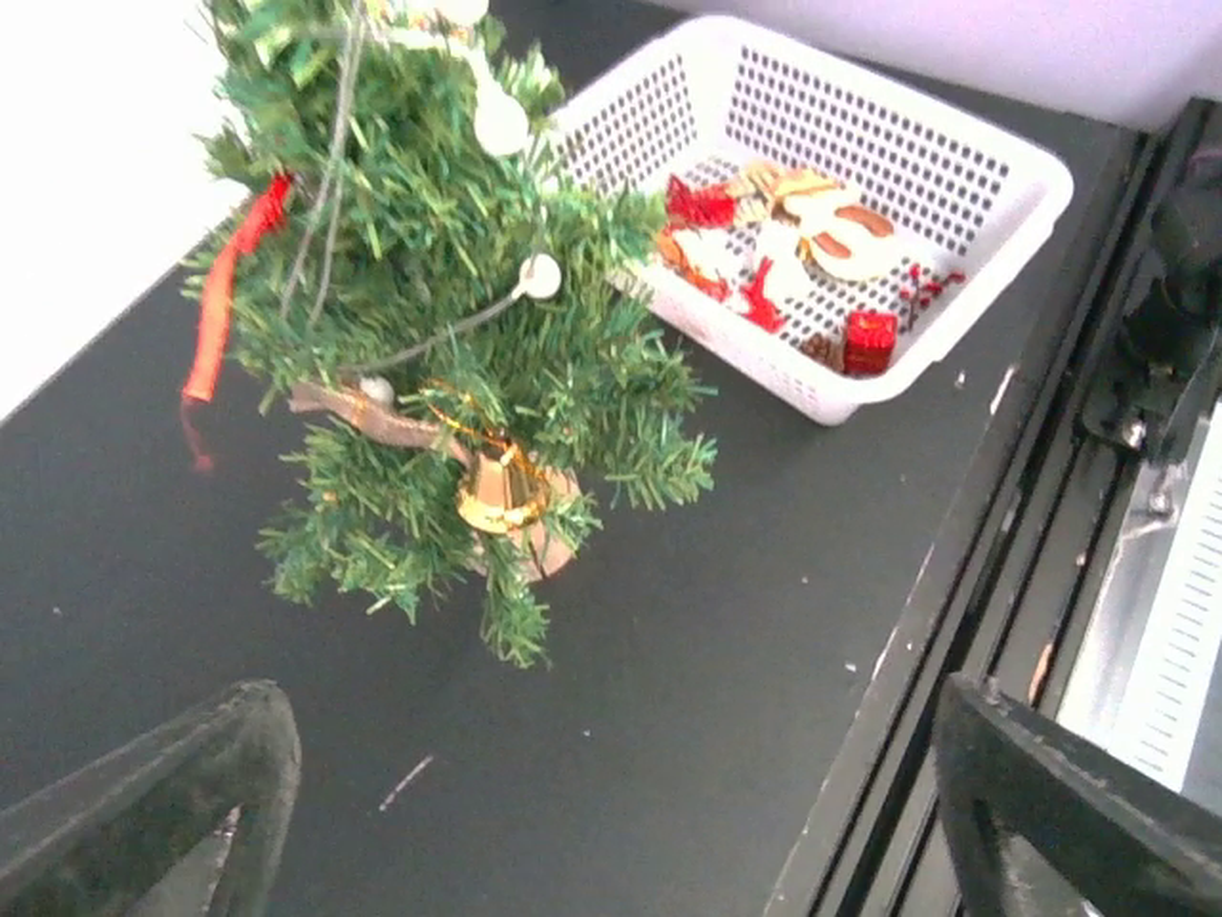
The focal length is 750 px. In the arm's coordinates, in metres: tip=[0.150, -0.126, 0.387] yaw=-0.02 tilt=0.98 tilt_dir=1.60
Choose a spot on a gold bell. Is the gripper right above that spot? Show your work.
Gold bell: at (503, 495)
Spot straight below the gripper: (673, 861)
Gap right in the picture ≈ -0.054 m
Gap up in the picture ≈ 0.108 m
Picture right, in the arm's axes = (cos(yaw), sin(yaw)) = (cos(-0.02), sin(-0.02)) = (1.000, -0.020)
Picture up, in the arm's axes = (-sin(yaw), cos(yaw)) = (0.020, 1.000)
Move = gap right × picture right + gap up × picture up = -0.054 × (1.000, -0.020) + 0.108 × (0.020, 1.000) = (-0.052, 0.109) m
Goal = tip + move = (0.150, -0.126) + (-0.052, 0.109) = (0.098, -0.017) m
Length of the move = √((-0.052)² + 0.109²) = 0.121 m
Lined up (within 0.02 m)? 0.121 ≥ 0.02, so no
